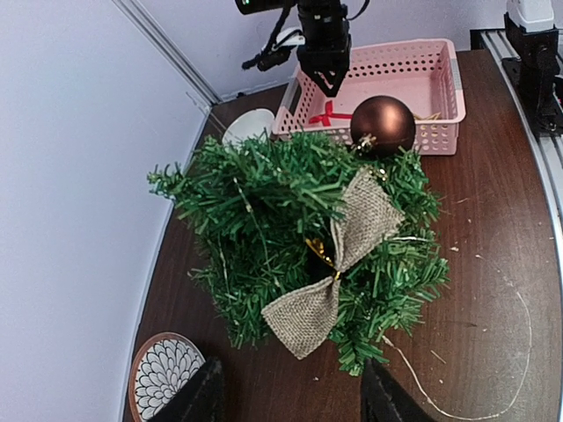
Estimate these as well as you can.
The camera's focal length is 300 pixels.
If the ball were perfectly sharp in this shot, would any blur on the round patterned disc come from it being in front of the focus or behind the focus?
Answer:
behind the focus
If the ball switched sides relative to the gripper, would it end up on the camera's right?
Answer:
no
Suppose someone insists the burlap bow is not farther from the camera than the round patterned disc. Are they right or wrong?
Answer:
right
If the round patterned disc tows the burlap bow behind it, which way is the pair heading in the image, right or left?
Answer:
left
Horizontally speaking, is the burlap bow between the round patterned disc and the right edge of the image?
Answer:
yes
